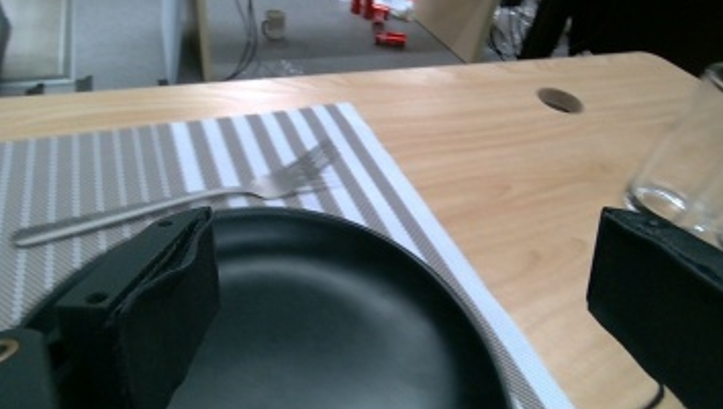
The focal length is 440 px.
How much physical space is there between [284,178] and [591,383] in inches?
8.70

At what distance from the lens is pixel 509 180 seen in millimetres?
347

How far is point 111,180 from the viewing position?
0.284m

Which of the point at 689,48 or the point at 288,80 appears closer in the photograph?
the point at 288,80

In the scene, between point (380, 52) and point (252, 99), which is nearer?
point (252, 99)

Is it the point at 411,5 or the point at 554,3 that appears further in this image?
the point at 411,5

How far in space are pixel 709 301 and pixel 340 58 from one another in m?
1.919

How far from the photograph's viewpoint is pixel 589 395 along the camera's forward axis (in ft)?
0.739

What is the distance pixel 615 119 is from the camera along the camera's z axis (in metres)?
0.445

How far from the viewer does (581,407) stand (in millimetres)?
220

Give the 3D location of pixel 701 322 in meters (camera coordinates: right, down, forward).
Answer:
(0.058, 0.020, 0.074)

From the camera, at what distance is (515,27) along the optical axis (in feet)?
7.013

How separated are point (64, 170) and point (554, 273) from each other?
0.322 m

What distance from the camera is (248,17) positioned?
1995 mm

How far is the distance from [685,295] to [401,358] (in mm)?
156

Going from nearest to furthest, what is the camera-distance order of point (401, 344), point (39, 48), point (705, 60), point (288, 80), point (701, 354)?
point (701, 354) < point (401, 344) < point (288, 80) < point (705, 60) < point (39, 48)

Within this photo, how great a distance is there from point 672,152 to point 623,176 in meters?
0.073

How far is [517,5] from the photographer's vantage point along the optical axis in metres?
2.146

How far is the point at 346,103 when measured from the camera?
15.51 inches

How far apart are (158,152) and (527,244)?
0.263 metres

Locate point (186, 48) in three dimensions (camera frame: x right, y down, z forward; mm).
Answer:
(-632, -566, 1603)

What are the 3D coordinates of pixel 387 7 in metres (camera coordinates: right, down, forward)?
(0.132, -1.017, 2.278)

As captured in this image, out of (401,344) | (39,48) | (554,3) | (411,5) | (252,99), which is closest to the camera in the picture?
(401,344)
